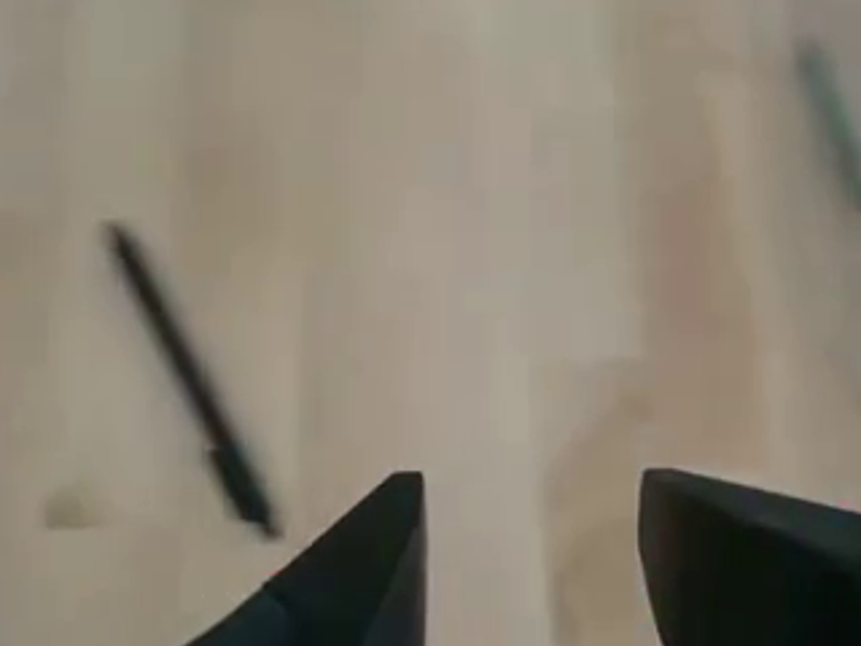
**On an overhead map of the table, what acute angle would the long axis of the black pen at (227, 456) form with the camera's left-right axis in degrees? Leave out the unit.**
61

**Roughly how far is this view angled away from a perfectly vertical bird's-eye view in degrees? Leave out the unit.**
18

